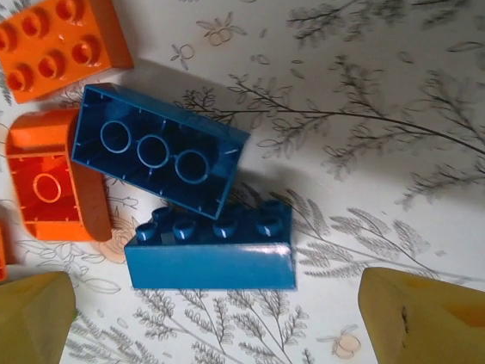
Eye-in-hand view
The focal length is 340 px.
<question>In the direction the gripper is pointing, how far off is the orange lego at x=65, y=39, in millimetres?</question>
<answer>63 mm</answer>
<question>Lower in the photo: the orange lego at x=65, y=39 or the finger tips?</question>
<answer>The finger tips</answer>
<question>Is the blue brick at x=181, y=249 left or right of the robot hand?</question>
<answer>Left</answer>
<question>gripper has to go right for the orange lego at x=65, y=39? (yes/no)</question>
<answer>No</answer>
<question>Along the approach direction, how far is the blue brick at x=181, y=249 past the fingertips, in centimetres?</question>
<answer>2.7 cm</answer>
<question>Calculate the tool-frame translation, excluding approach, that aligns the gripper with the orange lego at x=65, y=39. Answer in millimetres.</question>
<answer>Left by 56 mm / up by 59 mm</answer>
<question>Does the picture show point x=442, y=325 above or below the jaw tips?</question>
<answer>Below</answer>
